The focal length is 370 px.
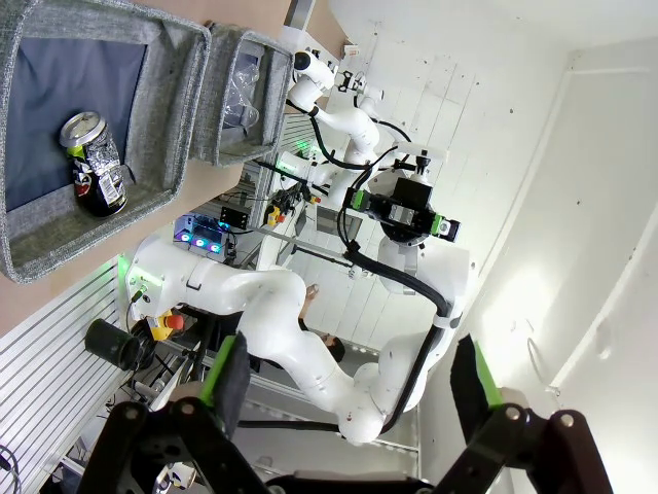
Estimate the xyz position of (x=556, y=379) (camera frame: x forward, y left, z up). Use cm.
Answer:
(202.7, -144.2, -82.5)

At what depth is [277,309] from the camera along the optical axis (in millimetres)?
738

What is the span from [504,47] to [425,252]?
322.5 centimetres

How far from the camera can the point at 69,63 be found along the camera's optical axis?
25.5 cm

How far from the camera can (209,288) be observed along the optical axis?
767 millimetres

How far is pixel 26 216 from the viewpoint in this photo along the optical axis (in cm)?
27.0

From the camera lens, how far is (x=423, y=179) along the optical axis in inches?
21.37

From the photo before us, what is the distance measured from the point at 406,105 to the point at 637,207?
2240mm

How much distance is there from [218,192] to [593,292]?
222.6cm

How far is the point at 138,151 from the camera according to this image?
1.394ft

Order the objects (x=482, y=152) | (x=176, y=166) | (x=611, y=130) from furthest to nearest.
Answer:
(x=482, y=152), (x=611, y=130), (x=176, y=166)

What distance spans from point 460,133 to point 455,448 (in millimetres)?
2876

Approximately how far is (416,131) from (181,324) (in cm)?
300.6

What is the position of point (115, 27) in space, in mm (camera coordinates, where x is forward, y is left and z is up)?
(288, 226, 231)

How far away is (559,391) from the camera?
2.007m

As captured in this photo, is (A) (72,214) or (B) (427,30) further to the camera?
(B) (427,30)

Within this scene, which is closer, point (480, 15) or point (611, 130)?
point (611, 130)

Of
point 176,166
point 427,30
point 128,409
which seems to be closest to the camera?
point 128,409

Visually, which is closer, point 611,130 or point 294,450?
point 611,130

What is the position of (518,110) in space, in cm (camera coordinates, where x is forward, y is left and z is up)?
(305.3, -173.5, 132.6)

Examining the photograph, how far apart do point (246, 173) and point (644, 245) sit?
2.224 m

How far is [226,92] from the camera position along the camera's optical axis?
1.596 feet

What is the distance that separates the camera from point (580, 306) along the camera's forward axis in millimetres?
2029
